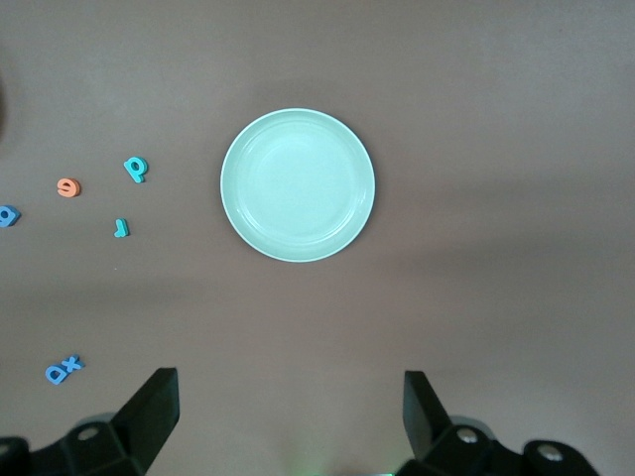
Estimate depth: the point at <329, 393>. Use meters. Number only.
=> 0.612
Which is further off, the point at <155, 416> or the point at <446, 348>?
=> point at <446, 348>
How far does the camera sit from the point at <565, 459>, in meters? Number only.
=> 0.092
